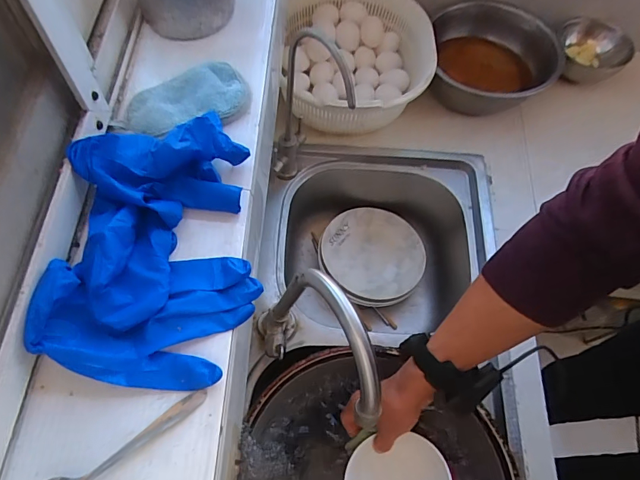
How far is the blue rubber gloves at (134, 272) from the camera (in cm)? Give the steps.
Edge pixels: (196, 117), (196, 390)
Real size ≈ 20.5 cm
Size in the image = 390 - 117 = 273 px
Focal length ≈ 410 px
Depth = focal length · real size / size in the image = 410 · 20.5 / 273 = 30.8 cm
